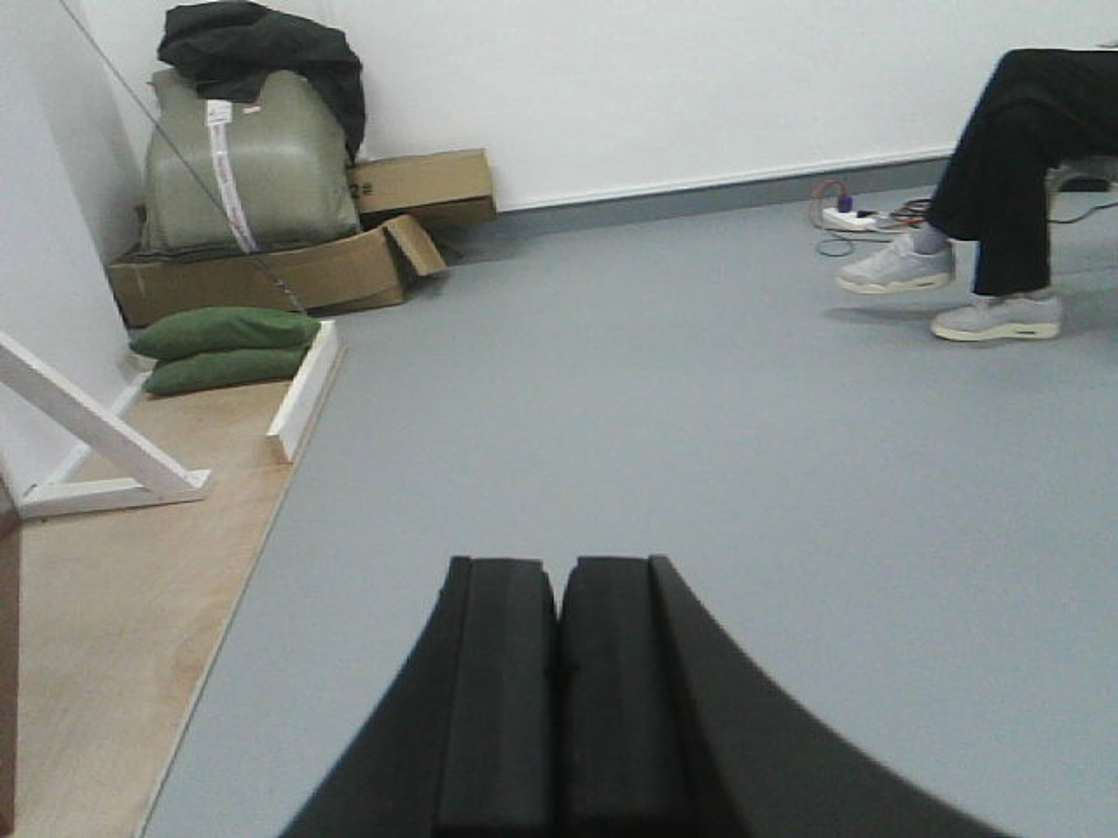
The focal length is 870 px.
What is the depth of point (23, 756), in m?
1.269
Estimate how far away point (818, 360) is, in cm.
210.7
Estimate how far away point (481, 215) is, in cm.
295.6
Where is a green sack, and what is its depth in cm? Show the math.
Position in the image: (222, 327)
Endpoints: (132, 340), (315, 320)
Size in pixels = √((315 − 132)² + (340 − 320)²) = 184 px
Real size ≈ 46.5 cm
Distance = focal length × real size / size in pixels = 870 × 46.5 / 184 = 219.9 cm
